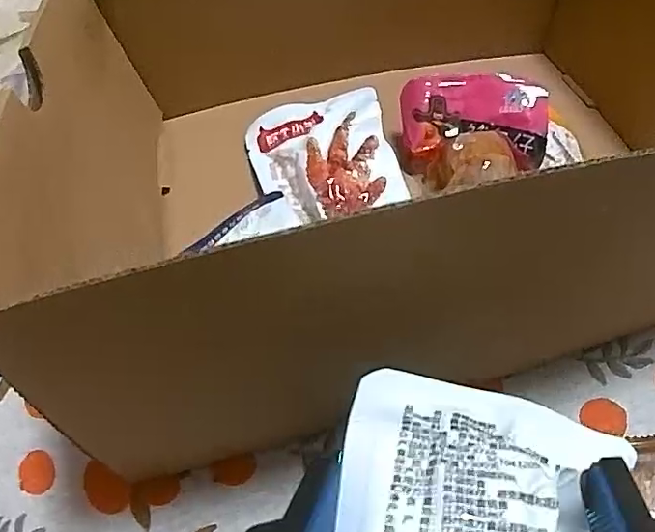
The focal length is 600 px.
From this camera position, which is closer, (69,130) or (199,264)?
(199,264)

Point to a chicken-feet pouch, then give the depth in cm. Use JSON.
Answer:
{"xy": [326, 163], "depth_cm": 29.6}

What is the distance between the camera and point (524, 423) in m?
0.123

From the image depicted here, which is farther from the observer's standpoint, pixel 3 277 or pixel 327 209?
pixel 327 209

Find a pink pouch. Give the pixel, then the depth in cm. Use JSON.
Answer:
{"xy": [475, 125], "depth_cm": 29.4}

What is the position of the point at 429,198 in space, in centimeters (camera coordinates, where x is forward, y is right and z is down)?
(13.0, 2.2, -1.5)

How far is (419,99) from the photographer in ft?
0.978

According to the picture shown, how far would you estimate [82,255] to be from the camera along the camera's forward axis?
20.7cm

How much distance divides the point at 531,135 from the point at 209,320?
213 millimetres

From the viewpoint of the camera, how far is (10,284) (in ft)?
0.505

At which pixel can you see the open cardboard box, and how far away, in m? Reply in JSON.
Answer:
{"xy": [379, 298], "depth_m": 0.157}

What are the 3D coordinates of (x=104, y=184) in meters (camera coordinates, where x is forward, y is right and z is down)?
(0.248, -0.099, -0.036)

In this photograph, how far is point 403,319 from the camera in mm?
170

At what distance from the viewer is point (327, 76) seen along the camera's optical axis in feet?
1.214

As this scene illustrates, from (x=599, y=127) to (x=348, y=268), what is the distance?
26.1 cm

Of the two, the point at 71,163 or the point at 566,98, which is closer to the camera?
the point at 71,163

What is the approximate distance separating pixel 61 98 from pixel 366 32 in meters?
0.198

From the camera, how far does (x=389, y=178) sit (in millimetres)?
290

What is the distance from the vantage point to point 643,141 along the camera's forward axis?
30.4 centimetres

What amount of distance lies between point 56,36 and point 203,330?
17.2cm
